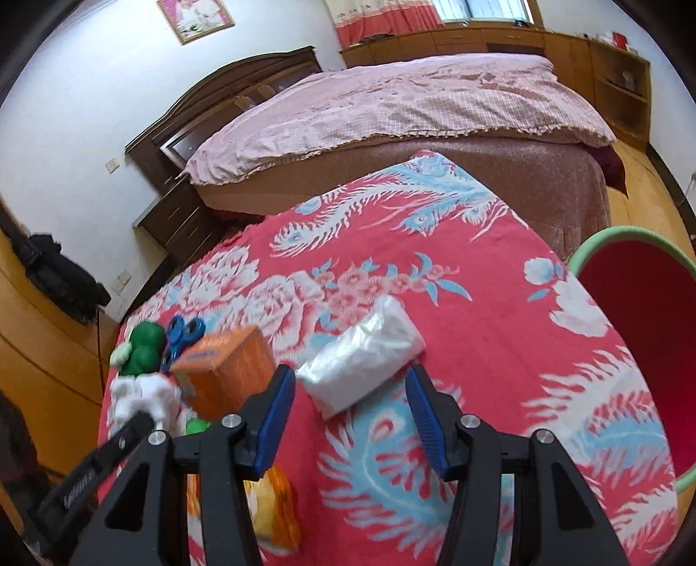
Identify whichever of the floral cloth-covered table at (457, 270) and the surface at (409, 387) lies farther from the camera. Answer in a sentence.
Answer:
Ranking the floral cloth-covered table at (457, 270) and the surface at (409, 387) by depth, the farther comes out as the floral cloth-covered table at (457, 270).
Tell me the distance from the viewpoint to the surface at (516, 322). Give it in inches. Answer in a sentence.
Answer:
In camera coordinates, the surface at (516, 322) has a depth of 5.3 in.
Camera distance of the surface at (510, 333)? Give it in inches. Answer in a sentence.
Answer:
From where the picture was taken, the surface at (510, 333) is about 5.3 in away.
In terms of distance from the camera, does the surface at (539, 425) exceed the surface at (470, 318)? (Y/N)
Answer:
N
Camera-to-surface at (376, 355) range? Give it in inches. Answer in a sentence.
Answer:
The scene depth at the surface at (376, 355) is 5.3 in.
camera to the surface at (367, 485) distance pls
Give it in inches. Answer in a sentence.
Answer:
Seen from the camera, the surface at (367, 485) lies at a depth of 4.5 in.
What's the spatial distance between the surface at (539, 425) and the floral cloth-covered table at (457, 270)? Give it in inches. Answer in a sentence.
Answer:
The estimated distance from the floral cloth-covered table at (457, 270) to the surface at (539, 425) is 4.5 in.
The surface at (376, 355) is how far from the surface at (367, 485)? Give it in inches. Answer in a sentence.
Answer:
The distance from the surface at (367, 485) to the surface at (376, 355) is 2.8 in.
